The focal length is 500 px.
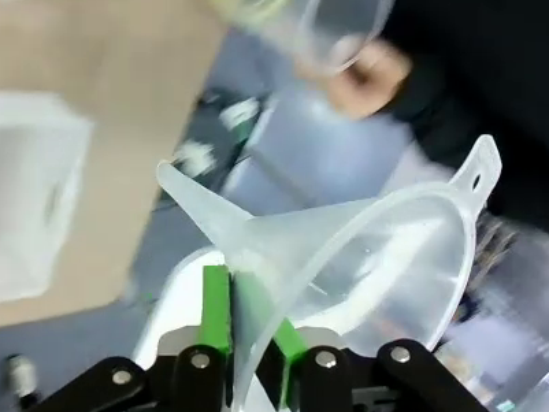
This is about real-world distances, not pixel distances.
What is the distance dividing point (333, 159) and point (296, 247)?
2.737 meters

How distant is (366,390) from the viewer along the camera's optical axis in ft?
0.347

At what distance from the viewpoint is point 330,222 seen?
0.128 m

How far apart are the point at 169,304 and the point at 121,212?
28.1 centimetres

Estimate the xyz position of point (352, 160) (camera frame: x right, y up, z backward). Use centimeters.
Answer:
(48.1, 27.2, -300.6)

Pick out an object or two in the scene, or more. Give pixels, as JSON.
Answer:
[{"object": "translucent funnel", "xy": [360, 248]}]

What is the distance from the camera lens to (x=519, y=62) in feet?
1.457

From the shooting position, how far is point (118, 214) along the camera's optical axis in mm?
604

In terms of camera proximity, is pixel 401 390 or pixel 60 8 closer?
pixel 401 390

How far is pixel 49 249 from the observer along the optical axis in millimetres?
474

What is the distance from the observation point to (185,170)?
129.3cm

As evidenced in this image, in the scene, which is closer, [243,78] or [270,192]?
[243,78]

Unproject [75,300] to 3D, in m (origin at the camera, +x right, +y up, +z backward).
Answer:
(-0.275, -0.136, -0.648)

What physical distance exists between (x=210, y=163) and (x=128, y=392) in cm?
127.2

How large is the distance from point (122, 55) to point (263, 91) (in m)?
1.525

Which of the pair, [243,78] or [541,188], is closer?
[541,188]

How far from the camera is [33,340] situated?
197.9 centimetres

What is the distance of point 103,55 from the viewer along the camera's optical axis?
0.451 m
